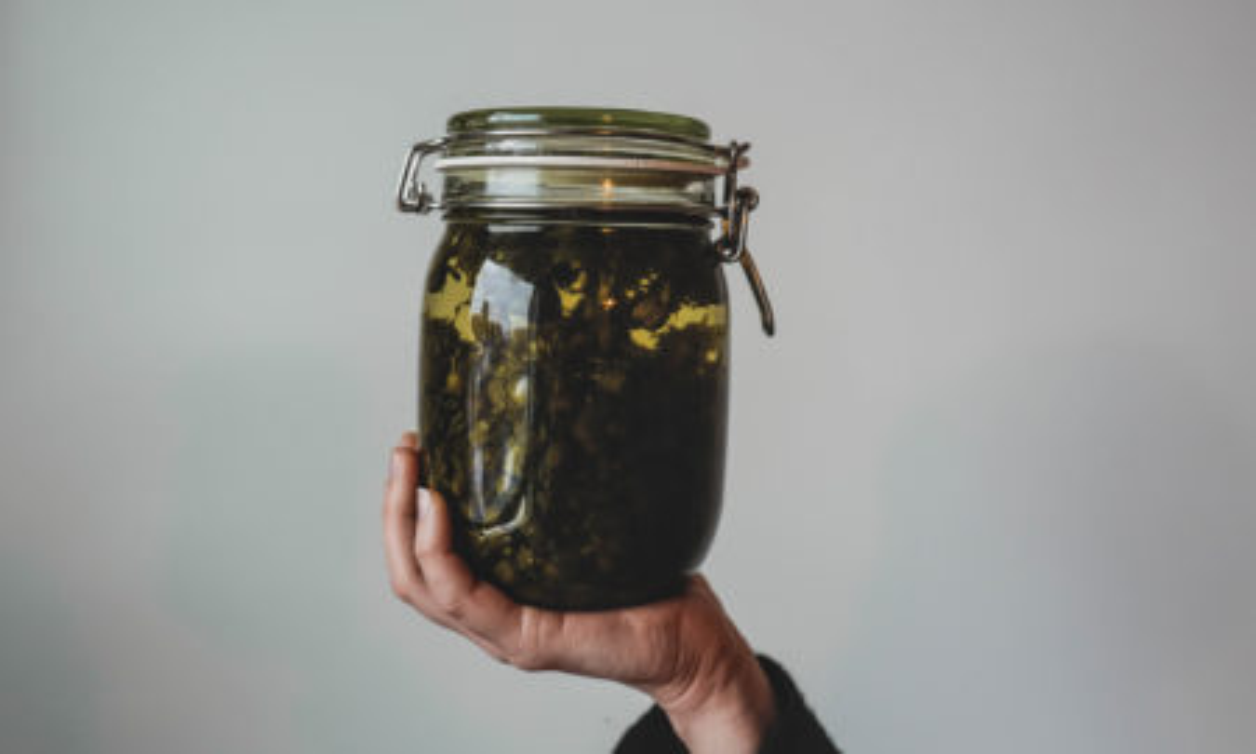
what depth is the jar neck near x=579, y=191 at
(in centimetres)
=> 61.2 cm
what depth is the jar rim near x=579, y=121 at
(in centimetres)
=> 60.4 cm
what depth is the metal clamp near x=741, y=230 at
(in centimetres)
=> 62.7 cm
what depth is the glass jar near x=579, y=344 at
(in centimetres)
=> 59.1 cm
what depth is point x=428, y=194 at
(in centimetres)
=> 64.6 cm
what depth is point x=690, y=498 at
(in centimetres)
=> 62.3 cm
